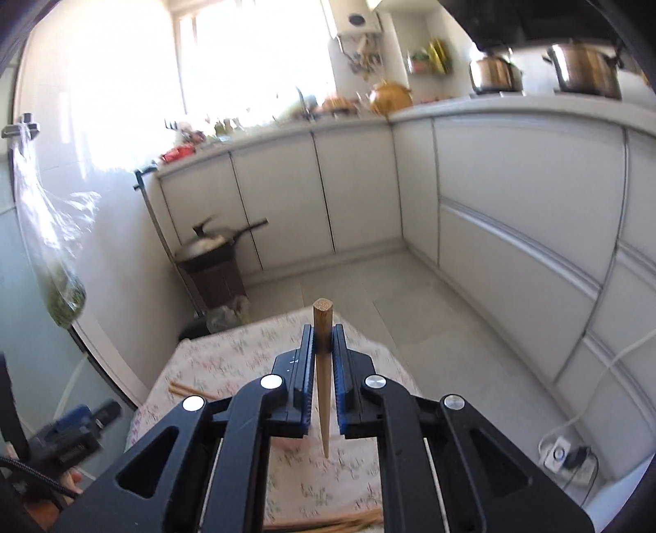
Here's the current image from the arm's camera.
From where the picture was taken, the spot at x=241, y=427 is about 2.2in away.
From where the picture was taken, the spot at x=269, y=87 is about 54.3in away.
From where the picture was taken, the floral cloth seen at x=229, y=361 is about 21.3in away.
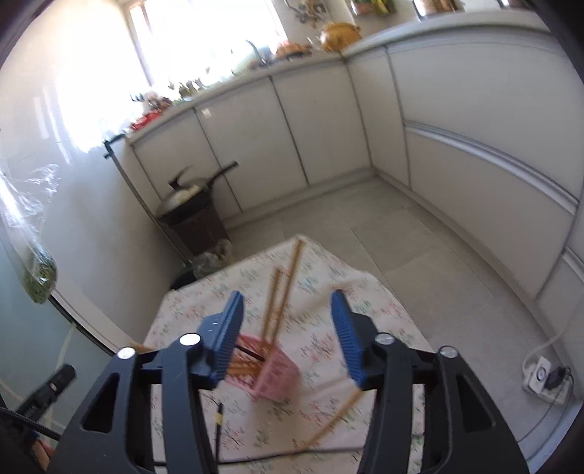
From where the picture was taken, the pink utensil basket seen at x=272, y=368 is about 9.7in away.
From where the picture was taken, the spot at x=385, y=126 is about 34.1in away.
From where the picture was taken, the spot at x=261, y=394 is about 8.9in away.
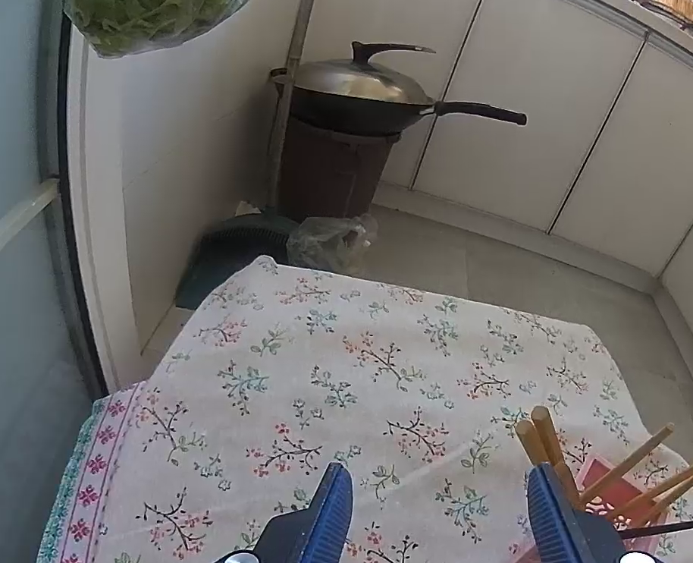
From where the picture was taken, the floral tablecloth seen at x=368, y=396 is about 16.0in away.
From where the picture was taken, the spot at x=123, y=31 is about 6.1in away.
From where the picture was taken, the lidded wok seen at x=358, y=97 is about 31.8in away.
